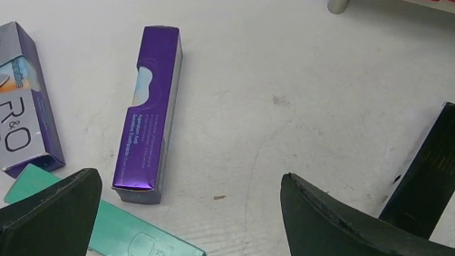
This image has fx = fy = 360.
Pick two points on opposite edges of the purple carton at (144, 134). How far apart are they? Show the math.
True span ≈ 19.2 cm
Endpoints: (134, 203), (162, 26)
Apparent span = √((162 - 134)² + (203 - 26)²) = 179 px
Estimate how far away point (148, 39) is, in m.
0.385
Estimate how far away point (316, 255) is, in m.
0.104
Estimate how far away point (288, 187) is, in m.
0.137
